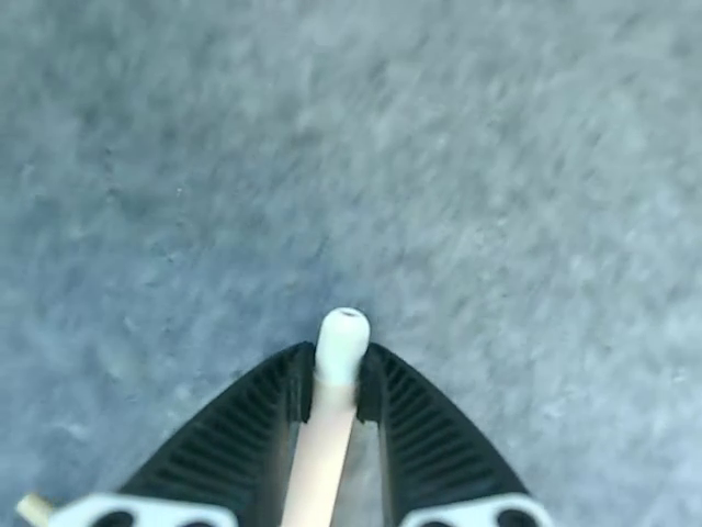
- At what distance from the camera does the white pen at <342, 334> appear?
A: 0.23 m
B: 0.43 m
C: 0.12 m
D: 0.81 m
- C
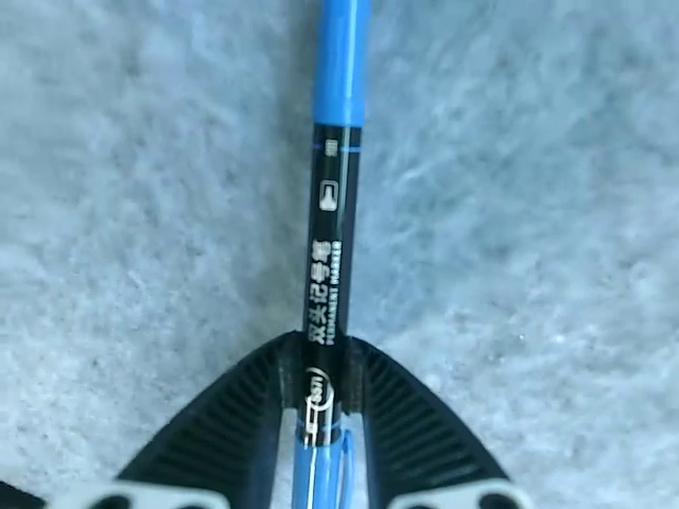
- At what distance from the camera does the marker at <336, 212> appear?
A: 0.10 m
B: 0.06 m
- A
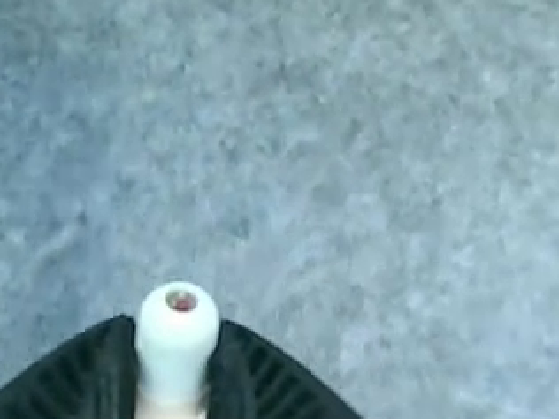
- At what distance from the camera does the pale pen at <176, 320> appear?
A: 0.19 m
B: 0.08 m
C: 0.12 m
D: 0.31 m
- C
